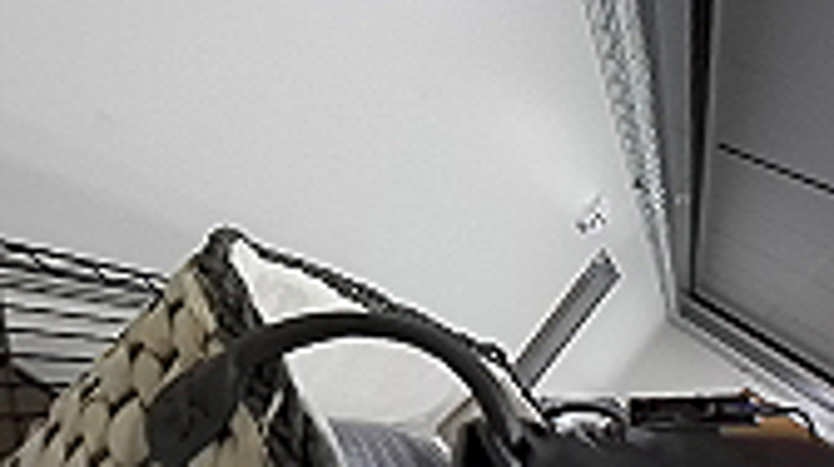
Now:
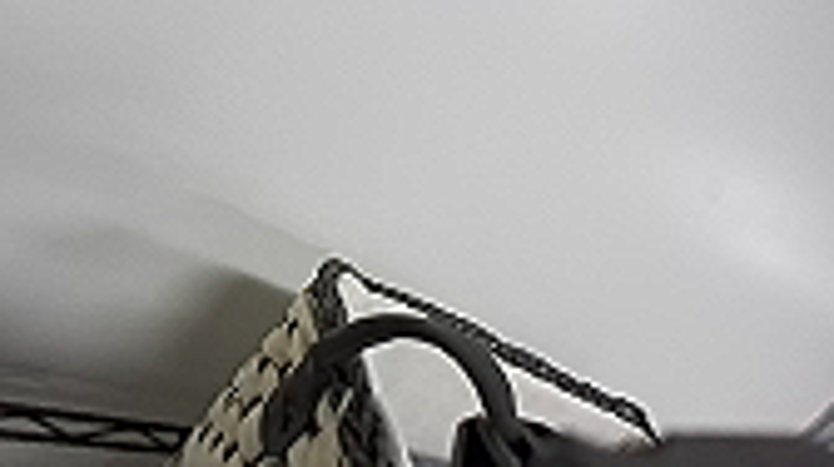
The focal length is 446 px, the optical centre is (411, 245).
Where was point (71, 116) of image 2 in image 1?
out of view
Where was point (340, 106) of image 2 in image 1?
[114, 1]
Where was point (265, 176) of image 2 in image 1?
[56, 52]
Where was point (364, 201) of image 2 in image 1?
[149, 80]
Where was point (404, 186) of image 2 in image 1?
[181, 70]
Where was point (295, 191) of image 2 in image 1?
[85, 67]
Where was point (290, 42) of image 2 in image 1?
out of view
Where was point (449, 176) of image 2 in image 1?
[218, 65]
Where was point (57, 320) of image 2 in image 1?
out of view
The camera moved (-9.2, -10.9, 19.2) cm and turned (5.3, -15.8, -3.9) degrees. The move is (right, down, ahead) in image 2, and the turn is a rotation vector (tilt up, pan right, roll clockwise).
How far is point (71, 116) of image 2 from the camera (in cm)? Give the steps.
Match in image 1: out of view, so can't triangulate
Estimated depth ≈ 25.5 cm
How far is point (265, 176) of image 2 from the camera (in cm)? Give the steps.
Match in image 1: (56, 52)
Lens distortion: small
With the camera's turn undone = (56, 52) rotated by (-5.3, 15.8, 3.9) degrees = (241, 108)
Disparity in y = 108 - 176 = -68 px
Pixels from centre = 108 - 245 = -137 px
Depth = (focal length * move down - pixels from centre * move ahead) / disparity = (446 * (-10.9) - (-137) * 19.2) / (-68) = (-4861.4 - (-2630.4)) / (-68) = -2231 / (-68) = 32.8 cm
